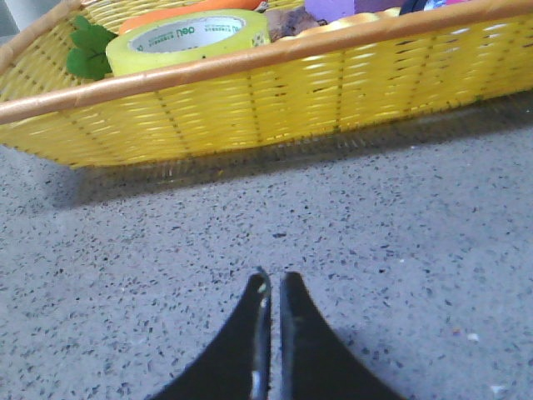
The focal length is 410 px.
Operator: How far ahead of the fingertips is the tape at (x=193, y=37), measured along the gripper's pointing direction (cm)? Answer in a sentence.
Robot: The remaining forward travel before the fingers are even with the tape at (x=193, y=37) is 24.6 centimeters.
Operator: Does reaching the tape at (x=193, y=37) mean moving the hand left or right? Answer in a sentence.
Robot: For alignment with the tape at (x=193, y=37), the direction of travel is left.
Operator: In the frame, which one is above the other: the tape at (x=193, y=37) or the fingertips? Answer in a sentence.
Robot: The tape at (x=193, y=37) appears above the fingertips in the frame.
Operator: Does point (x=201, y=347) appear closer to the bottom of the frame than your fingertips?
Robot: Yes.
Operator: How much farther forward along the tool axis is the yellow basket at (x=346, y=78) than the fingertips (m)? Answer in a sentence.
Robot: The approach-axis offset between the TCP and the yellow basket at (x=346, y=78) is 0.110 meters.
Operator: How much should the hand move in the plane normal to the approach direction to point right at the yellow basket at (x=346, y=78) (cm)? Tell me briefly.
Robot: It's 3.9 centimeters right and 5.2 centimeters up.
